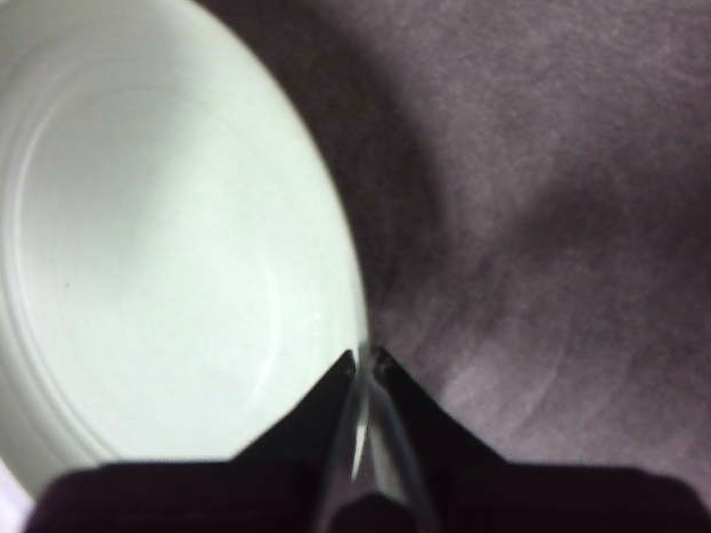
Give me the direct distance from point (184, 426) to point (305, 273). [inches] Round it. Answer in JSON. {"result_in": 3}
Give me the direct distance from point (703, 271) to point (68, 218). [inches] Round it. Answer in JSON. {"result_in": 8}
Give me the direct distance from point (639, 73) to the plate @ (163, 253). [inches] Round it. Answer in JSON. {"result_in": 6}
